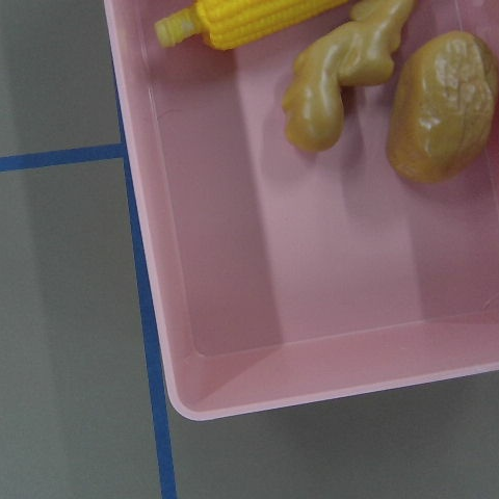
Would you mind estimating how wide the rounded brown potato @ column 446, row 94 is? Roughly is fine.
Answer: The real width of the rounded brown potato @ column 446, row 94 is roughly 58 millimeters.
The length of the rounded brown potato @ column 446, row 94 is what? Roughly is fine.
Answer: The object referred to as the rounded brown potato @ column 446, row 94 is roughly 90 millimeters long.
